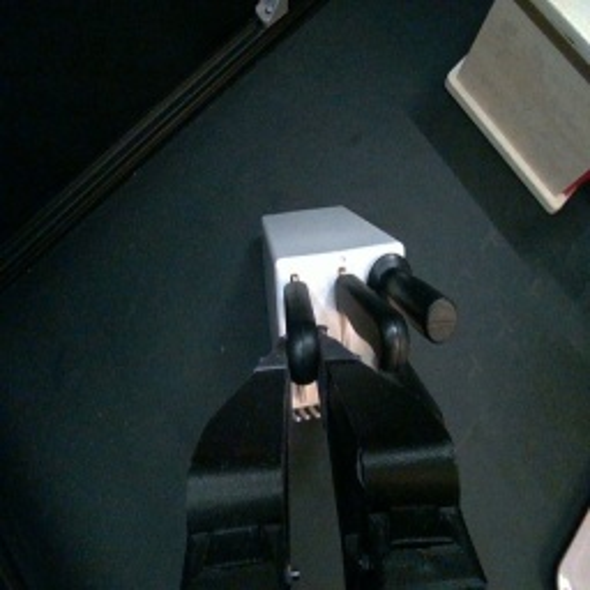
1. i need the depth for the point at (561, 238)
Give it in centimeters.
34.4 centimeters.
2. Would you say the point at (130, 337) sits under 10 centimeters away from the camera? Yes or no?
No.
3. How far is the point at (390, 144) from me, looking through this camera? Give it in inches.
14.3 inches.
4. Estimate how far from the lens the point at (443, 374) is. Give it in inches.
12.5 inches.
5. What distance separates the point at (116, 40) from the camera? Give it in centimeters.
28.7 centimeters.
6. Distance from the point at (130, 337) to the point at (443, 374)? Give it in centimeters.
27.9 centimeters.
